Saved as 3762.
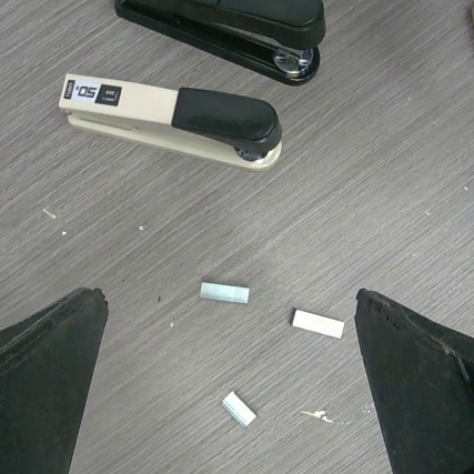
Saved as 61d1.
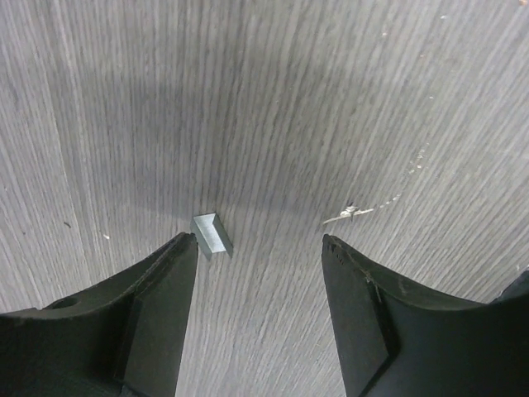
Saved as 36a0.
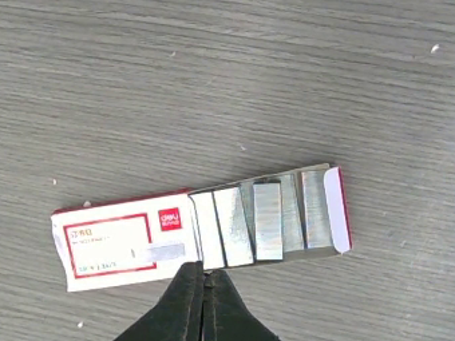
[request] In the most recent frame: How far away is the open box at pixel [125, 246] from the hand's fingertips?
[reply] roughly 0.103 m
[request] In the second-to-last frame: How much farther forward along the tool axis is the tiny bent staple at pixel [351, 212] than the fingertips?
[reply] roughly 0.009 m
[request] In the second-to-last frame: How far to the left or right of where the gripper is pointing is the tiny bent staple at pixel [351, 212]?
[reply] right by 0.043 m
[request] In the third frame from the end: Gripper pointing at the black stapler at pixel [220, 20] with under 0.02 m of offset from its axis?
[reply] yep
